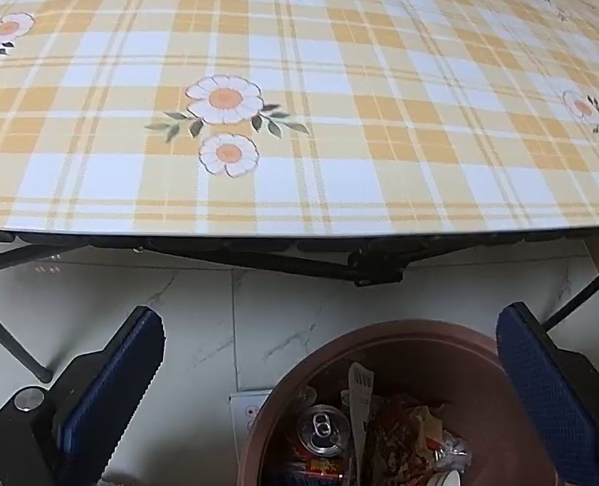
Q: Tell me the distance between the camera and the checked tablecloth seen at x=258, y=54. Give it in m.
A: 0.237
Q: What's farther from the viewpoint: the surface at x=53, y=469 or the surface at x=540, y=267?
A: surface at x=540, y=267
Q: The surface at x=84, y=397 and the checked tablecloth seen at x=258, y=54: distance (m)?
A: 0.213
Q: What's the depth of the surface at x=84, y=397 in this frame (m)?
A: 0.078
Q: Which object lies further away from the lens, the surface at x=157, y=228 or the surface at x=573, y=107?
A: surface at x=573, y=107
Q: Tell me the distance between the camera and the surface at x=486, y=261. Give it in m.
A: 0.807
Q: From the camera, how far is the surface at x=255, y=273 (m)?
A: 0.721
